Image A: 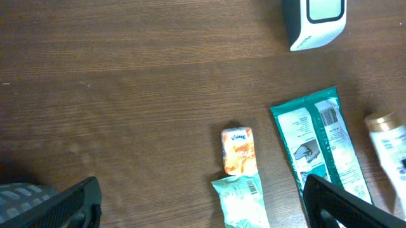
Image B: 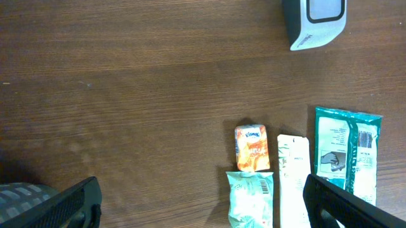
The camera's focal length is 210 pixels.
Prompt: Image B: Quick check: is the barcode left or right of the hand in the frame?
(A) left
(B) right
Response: B

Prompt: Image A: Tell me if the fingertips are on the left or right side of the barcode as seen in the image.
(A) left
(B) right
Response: A

